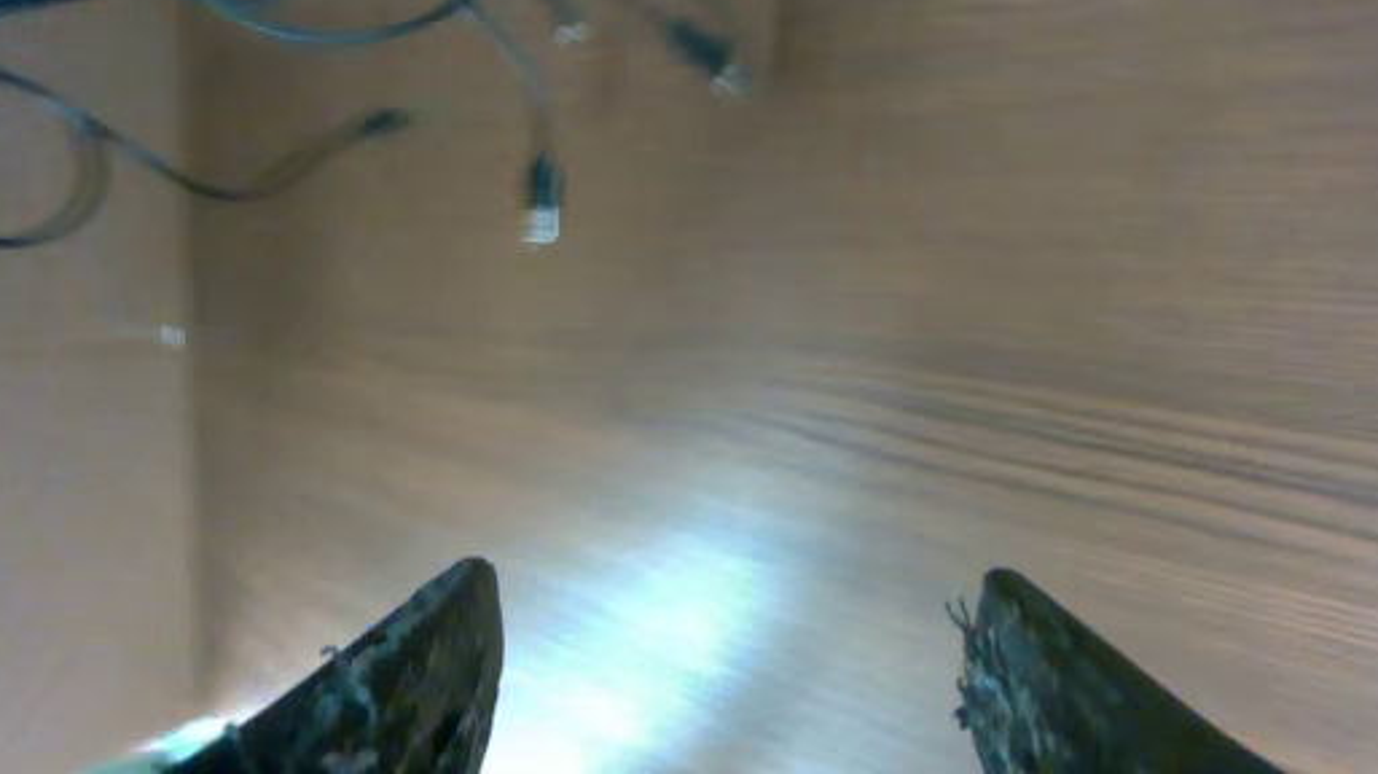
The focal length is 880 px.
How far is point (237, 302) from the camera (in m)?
0.788
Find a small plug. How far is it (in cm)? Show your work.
Pixel: (546, 170)
Edge pixels: (542, 151), (542, 243)
Size in pixels = 243 − 151 = 92 px
Real size ≈ 5.1 cm
Depth = focal length × real size / size in pixels = 880 × 5.1 / 92 = 48.8 cm
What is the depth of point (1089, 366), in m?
0.294
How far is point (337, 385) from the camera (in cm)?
66.3
